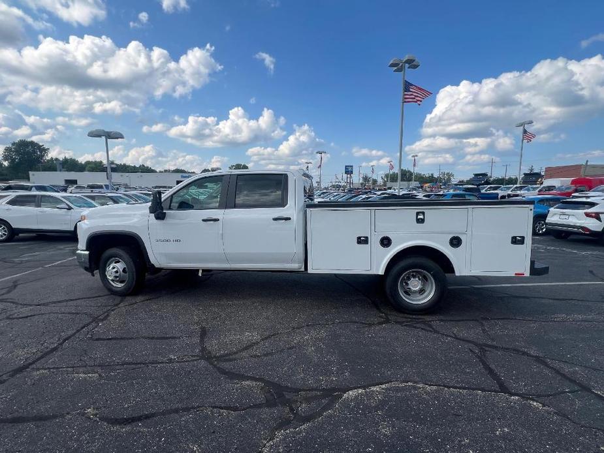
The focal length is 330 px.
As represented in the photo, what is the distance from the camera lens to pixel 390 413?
2.71 m

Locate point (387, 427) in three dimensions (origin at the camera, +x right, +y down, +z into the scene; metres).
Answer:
(0.66, 1.55, 2.55)

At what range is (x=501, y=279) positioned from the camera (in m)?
6.78

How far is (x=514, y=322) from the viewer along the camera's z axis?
4.54 m

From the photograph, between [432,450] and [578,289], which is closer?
[432,450]

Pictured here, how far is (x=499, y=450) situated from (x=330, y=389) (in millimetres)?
1323

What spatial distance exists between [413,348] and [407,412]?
1151mm

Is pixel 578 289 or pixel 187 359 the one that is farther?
pixel 578 289

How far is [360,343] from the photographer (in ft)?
12.8

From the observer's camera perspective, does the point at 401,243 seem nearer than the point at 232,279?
Yes

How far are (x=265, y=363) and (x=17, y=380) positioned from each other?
93.1 inches

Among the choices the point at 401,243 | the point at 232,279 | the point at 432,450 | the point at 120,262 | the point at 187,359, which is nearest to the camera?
the point at 432,450

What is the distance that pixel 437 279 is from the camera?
15.0 feet

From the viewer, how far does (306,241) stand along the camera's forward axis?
4.83 metres

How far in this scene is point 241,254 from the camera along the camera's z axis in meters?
4.96

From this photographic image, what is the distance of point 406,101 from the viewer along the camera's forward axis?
19.0m

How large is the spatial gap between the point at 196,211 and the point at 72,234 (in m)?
9.51

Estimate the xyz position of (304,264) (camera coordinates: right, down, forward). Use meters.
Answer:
(0.04, 0.56, 4.92)

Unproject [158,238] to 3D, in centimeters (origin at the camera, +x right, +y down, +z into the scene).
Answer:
(-221, 19, 512)

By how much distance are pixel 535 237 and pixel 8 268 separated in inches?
657

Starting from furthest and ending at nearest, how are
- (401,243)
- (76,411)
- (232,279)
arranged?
(232,279)
(401,243)
(76,411)

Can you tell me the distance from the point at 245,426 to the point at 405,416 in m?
1.28

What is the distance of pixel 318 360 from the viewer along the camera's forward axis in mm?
3525
